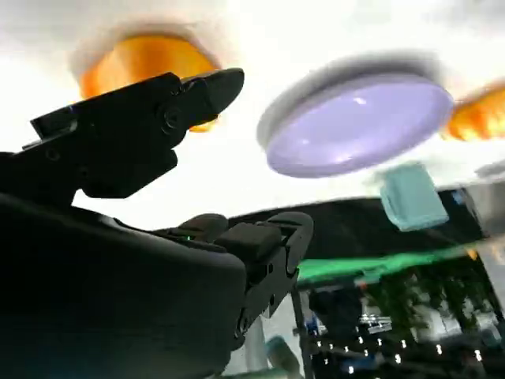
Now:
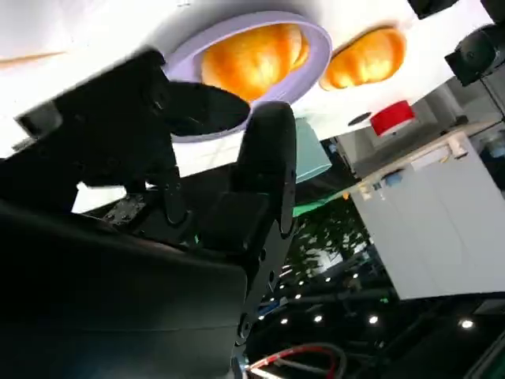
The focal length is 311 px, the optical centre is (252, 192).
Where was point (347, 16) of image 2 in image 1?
[473, 73]
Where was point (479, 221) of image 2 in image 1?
out of view
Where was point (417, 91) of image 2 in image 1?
out of view
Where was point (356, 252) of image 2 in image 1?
[482, 326]
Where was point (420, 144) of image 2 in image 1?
out of view
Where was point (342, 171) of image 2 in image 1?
[469, 227]
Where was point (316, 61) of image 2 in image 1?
[432, 115]
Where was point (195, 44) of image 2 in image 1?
[312, 102]
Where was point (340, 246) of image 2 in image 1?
[459, 313]
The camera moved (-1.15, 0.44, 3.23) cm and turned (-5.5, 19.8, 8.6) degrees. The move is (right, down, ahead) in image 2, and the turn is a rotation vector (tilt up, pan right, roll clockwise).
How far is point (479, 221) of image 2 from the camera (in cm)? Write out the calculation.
In image 1: out of view, so can't triangulate
Estimated depth ≈ 195.0 cm
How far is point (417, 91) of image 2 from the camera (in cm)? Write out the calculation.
In image 1: out of view, so can't triangulate
Estimated depth ≈ 69.5 cm
